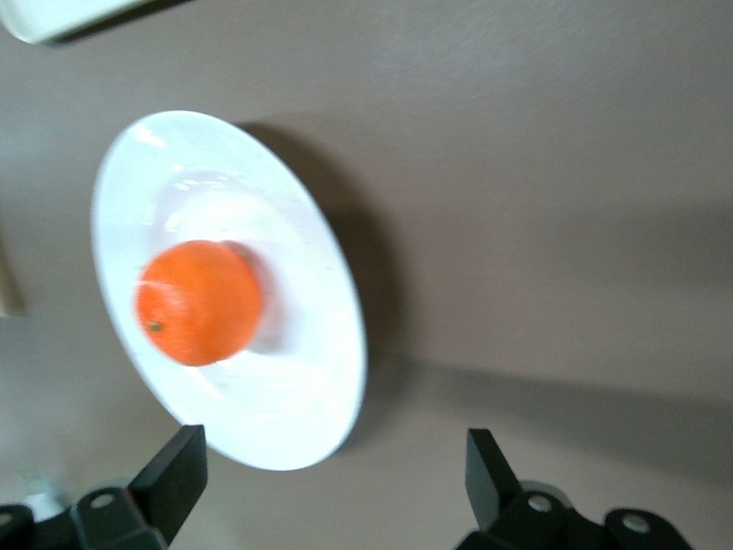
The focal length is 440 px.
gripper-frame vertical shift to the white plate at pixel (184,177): up by 10.7 cm
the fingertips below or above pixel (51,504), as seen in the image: above
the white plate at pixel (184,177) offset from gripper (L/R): left by 9.9 cm
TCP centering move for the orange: left by 8.0 cm, then up by 4.1 cm
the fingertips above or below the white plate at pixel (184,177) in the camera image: below
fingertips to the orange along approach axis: 8.1 cm
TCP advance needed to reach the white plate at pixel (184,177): 11.7 cm
